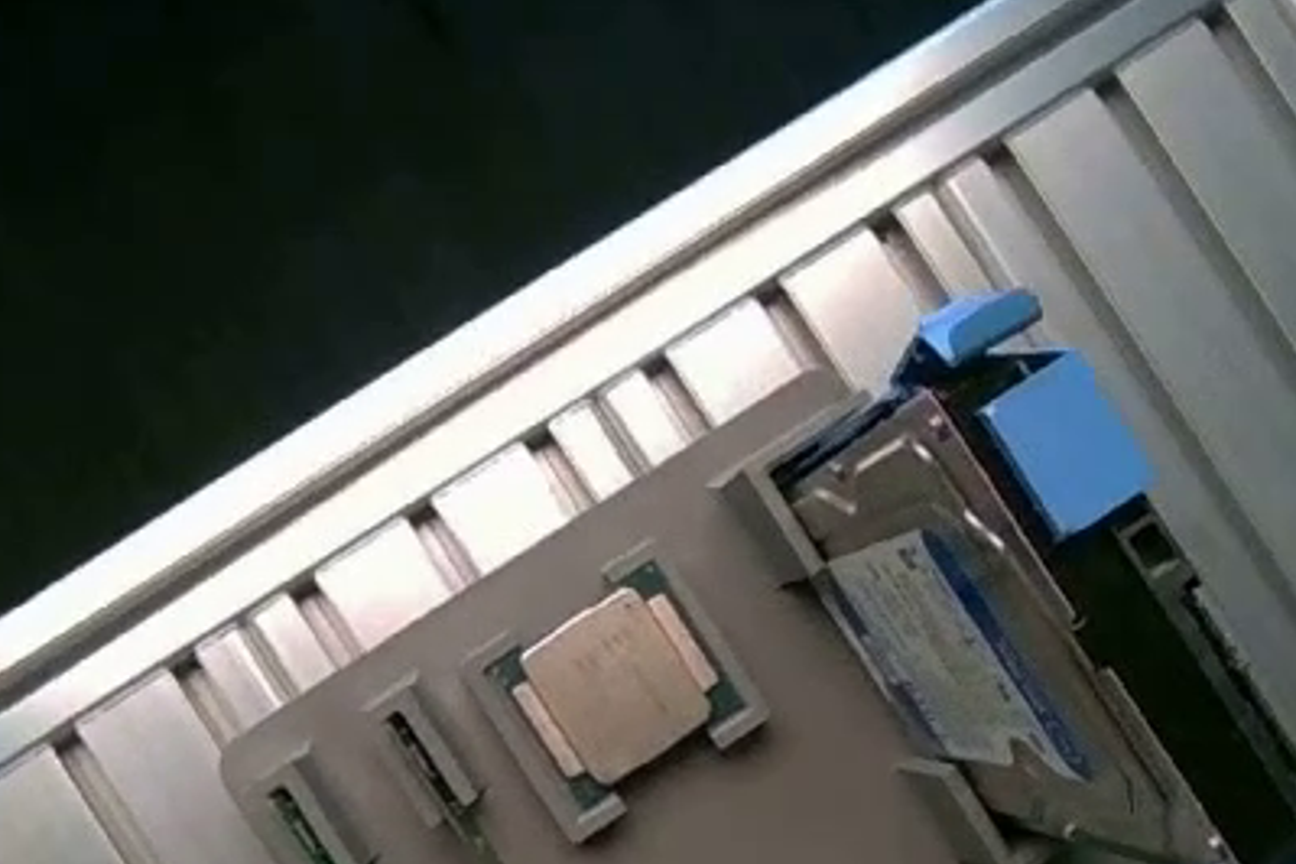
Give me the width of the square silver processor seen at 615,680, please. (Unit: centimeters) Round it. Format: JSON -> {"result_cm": 4}
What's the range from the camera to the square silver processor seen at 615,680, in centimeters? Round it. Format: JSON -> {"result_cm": 35}
